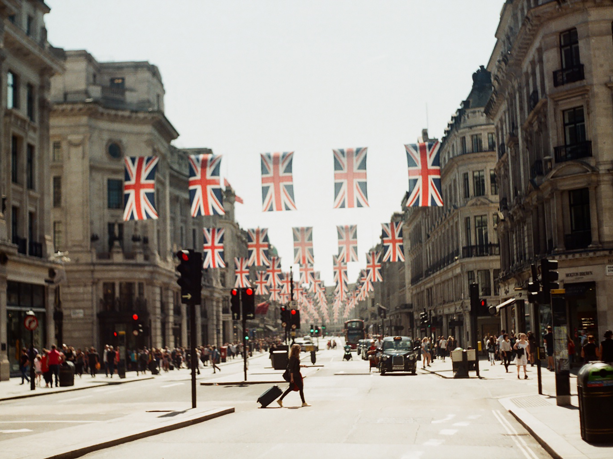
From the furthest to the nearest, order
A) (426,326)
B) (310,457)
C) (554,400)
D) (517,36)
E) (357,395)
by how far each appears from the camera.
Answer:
(426,326)
(517,36)
(357,395)
(554,400)
(310,457)

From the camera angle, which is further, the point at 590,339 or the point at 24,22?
the point at 24,22

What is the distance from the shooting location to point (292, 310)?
5026cm

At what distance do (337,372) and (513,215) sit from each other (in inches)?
575

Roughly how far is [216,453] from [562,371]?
10.5 metres

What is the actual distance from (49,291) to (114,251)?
15.7 meters

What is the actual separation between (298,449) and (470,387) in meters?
17.1

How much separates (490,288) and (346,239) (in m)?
15.2

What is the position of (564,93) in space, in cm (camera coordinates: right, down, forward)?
(1158, -610, 3733)

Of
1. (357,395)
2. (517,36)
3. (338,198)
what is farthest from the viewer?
(517,36)

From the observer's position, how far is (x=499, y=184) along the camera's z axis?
5631cm

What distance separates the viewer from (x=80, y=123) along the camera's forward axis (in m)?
64.9

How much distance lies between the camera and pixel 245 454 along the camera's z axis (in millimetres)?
12911

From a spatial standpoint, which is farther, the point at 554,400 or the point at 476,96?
the point at 476,96

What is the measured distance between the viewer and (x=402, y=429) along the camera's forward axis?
643 inches

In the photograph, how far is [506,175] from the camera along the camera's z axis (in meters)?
53.1

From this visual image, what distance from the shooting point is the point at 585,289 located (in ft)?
120

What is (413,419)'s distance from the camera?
18.2 meters

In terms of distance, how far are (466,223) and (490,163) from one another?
217 inches

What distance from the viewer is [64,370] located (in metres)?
36.7

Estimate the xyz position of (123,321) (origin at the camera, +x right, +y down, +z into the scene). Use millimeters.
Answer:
(-14007, 7025, 63957)

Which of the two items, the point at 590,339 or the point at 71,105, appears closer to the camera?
the point at 590,339

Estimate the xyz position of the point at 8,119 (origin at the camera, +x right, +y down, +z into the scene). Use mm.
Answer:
(-15977, -5902, 44918)
